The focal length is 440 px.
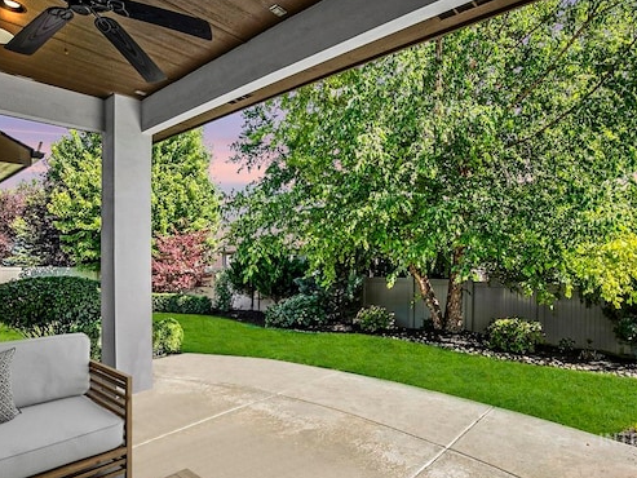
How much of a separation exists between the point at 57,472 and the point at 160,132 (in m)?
3.58

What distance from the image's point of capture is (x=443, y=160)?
601cm

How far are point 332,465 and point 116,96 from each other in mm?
3960

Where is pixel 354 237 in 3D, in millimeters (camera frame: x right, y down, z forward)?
(524, -29, 6249)

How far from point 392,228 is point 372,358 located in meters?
1.98

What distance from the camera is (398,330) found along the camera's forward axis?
8.05m

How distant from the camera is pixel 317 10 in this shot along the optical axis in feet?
9.01

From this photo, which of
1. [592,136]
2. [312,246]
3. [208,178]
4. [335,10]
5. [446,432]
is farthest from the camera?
[208,178]

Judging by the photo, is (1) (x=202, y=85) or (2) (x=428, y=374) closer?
(1) (x=202, y=85)

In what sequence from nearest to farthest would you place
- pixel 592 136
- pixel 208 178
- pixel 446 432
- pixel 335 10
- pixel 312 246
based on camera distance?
pixel 335 10 → pixel 446 432 → pixel 592 136 → pixel 312 246 → pixel 208 178

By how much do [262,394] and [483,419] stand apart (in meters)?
2.12

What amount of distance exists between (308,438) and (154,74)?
275 centimetres

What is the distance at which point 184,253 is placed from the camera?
10975mm

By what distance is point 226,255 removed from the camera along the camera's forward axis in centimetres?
1063

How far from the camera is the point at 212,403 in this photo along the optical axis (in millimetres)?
4194

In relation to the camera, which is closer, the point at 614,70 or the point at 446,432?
the point at 446,432

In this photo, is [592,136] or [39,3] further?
[592,136]

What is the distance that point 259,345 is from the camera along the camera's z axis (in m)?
7.44

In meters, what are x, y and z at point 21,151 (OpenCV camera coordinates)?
(-3.56, -1.05, 5.49)

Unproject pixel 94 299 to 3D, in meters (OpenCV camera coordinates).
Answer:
(-2.80, 0.75, 5.71)

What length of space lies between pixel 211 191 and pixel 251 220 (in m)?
5.49

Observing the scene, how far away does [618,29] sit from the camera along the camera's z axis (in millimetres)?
5338

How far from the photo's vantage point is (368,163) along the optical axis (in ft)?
18.1
